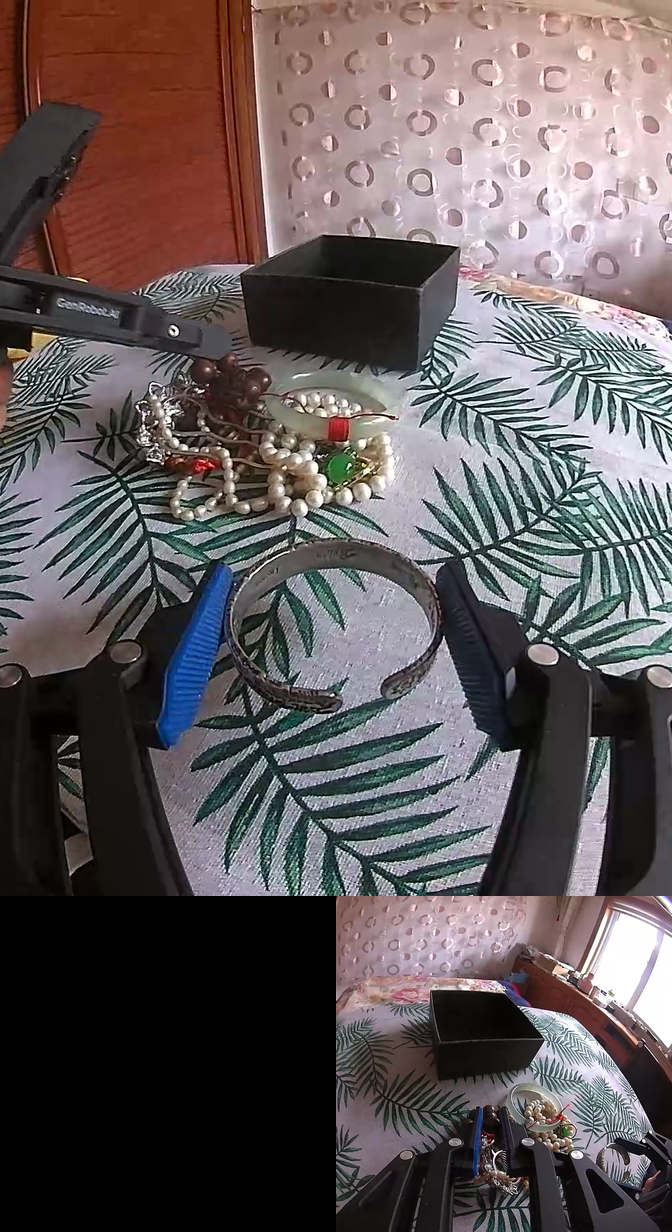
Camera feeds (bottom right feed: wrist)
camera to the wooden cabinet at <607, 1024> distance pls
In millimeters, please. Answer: 1091
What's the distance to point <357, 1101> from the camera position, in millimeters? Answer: 115
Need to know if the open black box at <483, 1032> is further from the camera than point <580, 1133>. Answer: Yes
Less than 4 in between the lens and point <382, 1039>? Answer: No
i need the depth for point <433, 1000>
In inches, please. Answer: 8.2
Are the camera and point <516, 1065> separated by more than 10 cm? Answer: Yes
